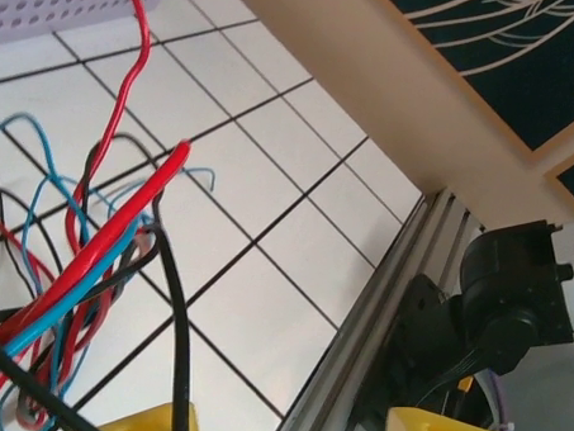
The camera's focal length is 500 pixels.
Give the depth of the surface at [171, 84] relative to the camera.
A: 458 mm B: 263 mm
A
Is the surface at [197, 302] nearer to the camera than the surface at [69, 377], or the other way round?
A: the surface at [197, 302] B: the surface at [69, 377]
B
What is the distance between the camera and the surface at [406, 426]?
A: 79 mm B: 46 mm
A
Which is farther away in this picture, the surface at [331, 271] or the surface at [473, 156]?
A: the surface at [473, 156] B: the surface at [331, 271]
A
Distance of the surface at [521, 47] from the lens?
A: 330 mm B: 105 mm C: 585 mm D: 186 mm
C
